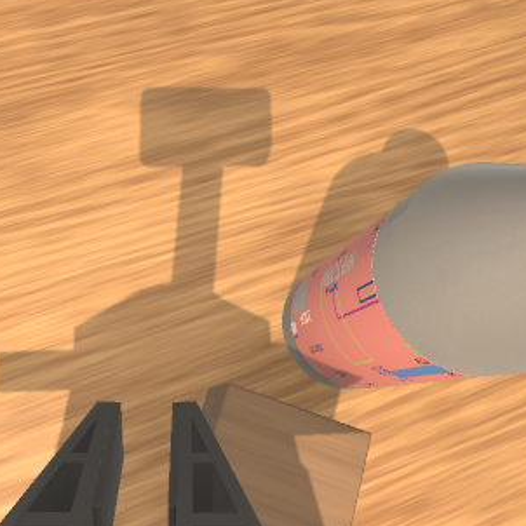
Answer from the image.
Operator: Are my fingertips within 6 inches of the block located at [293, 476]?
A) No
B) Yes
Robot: B) Yes
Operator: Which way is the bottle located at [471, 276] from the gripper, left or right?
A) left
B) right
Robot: B) right
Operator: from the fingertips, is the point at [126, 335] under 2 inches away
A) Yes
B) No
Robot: B) No
